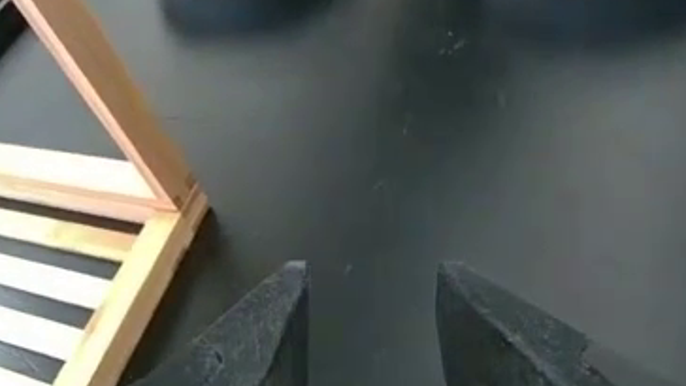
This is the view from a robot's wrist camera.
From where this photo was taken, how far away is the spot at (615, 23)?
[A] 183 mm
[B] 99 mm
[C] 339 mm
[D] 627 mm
C
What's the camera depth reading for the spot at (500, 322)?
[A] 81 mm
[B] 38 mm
A
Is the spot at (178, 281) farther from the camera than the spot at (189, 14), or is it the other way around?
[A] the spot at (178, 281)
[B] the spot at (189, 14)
B
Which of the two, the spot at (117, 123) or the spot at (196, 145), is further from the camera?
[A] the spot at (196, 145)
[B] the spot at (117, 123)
A
